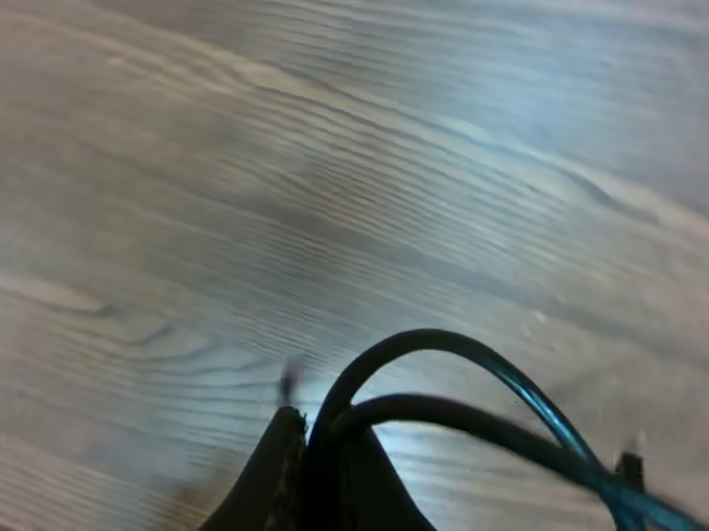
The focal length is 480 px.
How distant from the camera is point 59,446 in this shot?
0.31 meters

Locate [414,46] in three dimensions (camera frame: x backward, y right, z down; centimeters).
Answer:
(-24.6, 3.0, -11.2)

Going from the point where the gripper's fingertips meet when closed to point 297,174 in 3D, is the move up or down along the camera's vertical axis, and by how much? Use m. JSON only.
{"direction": "up", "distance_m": 0.084}

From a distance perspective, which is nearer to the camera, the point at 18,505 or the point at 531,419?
the point at 531,419

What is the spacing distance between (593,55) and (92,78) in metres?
0.26

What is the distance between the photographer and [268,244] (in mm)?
274

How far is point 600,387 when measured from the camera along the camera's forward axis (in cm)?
28.5

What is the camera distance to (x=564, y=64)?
0.25m

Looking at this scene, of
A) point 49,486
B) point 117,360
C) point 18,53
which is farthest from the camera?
point 49,486

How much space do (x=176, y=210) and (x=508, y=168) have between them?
0.609 ft

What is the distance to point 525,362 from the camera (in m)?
0.28

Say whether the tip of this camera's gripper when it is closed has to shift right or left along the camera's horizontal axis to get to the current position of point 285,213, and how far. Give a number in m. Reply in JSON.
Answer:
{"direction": "left", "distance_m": 0.033}

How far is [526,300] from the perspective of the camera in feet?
0.90

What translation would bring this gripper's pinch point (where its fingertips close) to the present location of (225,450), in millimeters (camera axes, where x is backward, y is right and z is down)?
(-213, -78, 87)

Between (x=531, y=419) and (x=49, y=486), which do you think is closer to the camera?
(x=531, y=419)

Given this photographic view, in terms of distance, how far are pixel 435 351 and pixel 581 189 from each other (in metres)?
0.12

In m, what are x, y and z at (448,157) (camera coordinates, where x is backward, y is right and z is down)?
(-0.258, 0.049, -0.058)

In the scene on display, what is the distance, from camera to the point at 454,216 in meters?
0.27

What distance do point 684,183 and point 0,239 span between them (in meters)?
0.39

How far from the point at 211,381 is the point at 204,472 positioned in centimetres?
6.8

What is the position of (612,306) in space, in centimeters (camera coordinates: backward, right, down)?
(-27.4, 14.3, 2.3)

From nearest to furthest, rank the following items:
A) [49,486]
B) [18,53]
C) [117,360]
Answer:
[18,53], [117,360], [49,486]

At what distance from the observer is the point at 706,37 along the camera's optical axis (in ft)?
0.79

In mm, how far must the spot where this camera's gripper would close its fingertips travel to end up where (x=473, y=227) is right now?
193

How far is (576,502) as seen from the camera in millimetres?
304

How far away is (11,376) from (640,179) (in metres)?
0.40

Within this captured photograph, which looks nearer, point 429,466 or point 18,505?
point 429,466
